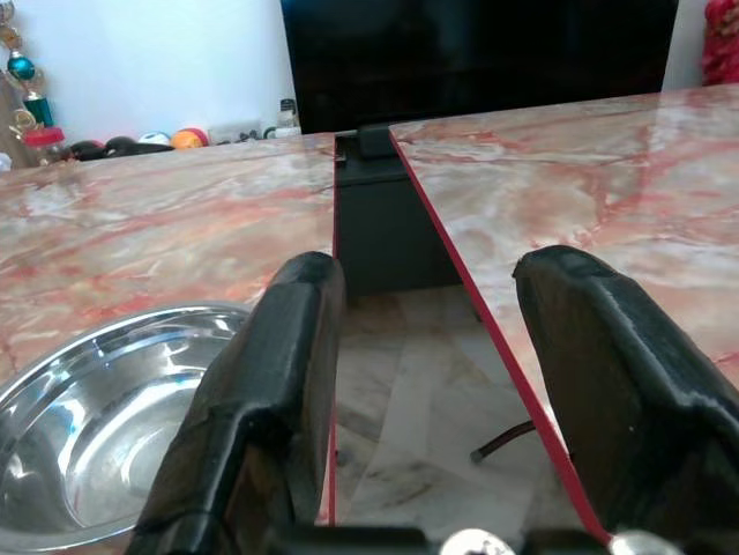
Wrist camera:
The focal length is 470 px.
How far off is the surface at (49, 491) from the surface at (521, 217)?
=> 40.7 cm
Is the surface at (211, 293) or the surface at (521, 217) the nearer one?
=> The surface at (211, 293)
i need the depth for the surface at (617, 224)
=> 40.9 cm
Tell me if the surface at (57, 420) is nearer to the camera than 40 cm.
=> Yes
